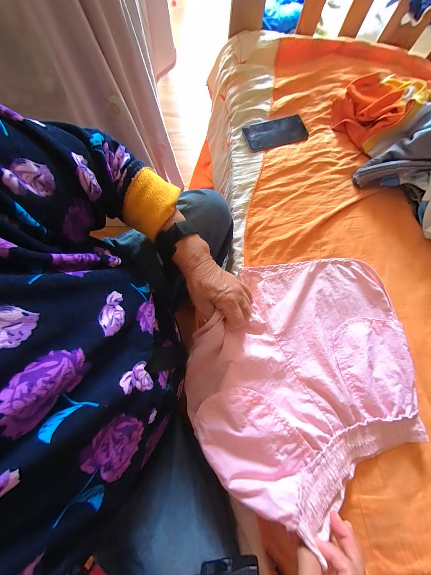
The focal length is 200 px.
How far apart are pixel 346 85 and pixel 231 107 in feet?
1.028

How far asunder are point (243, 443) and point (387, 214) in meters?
0.565

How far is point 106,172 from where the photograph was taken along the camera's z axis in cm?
24.7

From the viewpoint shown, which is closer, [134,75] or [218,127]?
[134,75]

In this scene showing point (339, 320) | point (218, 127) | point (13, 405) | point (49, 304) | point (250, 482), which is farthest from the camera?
point (218, 127)

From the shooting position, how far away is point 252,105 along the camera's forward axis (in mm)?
536

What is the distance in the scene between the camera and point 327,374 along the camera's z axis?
0.365 metres

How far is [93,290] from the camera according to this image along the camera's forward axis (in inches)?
8.47

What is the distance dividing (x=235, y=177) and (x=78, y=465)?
55.7 centimetres

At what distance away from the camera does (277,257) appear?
440mm

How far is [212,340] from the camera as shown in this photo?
0.318 meters

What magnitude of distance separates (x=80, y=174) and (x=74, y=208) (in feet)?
0.120

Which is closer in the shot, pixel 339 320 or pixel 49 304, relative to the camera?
pixel 49 304

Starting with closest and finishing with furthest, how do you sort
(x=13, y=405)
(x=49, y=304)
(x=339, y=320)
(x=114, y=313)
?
(x=13, y=405) → (x=49, y=304) → (x=114, y=313) → (x=339, y=320)

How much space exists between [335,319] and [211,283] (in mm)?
288

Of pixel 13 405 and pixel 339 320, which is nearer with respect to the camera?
pixel 13 405

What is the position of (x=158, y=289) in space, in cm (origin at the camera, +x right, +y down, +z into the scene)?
(-11.4, 0.3, 40.5)

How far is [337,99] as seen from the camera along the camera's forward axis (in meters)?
0.541

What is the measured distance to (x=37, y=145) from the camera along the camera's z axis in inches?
7.51

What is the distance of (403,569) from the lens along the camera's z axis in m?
0.308

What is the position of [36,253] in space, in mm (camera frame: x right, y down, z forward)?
(-152, -29, 174)

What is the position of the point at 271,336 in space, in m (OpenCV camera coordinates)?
(0.103, 0.090, 0.375)

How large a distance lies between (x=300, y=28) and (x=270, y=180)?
1.744 ft
